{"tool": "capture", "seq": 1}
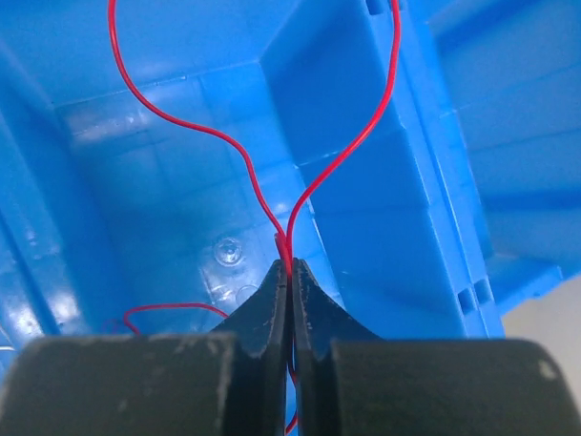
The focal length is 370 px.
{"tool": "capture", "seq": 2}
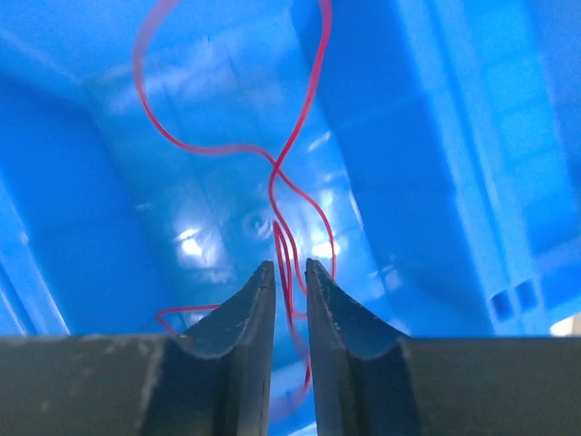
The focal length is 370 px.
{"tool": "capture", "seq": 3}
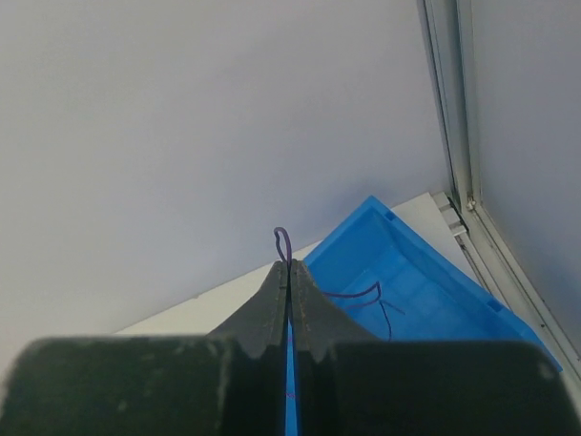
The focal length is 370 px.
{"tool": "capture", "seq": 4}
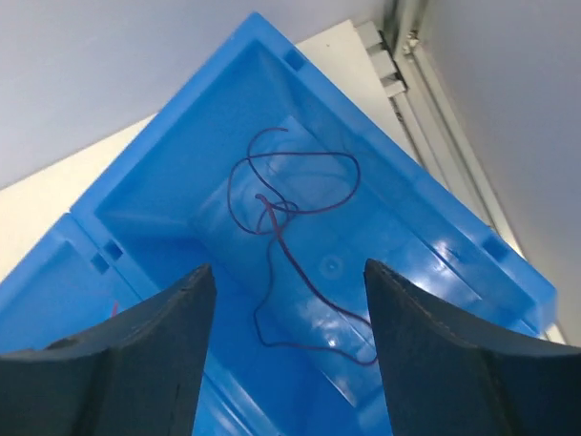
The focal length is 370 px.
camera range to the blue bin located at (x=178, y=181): 9.9 inches.
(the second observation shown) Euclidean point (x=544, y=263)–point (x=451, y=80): 7.3 inches.
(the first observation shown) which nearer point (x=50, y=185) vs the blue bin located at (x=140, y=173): Point (x=50, y=185).
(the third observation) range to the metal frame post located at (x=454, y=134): 16.0 inches.
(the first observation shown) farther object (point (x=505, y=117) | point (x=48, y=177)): Point (x=505, y=117).
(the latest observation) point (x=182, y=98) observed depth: 8.0 inches.
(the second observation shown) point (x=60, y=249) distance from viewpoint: 4.9 inches.
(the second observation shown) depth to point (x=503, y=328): 5.5 inches.
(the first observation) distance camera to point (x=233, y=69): 9.3 inches.
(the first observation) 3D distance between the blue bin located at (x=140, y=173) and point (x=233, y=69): 3.4 inches.
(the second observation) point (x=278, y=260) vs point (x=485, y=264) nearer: Point (x=485, y=264).
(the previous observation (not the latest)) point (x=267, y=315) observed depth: 3.5 inches.
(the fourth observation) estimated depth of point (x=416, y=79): 13.1 inches.
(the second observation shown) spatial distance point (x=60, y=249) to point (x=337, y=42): 5.7 inches.
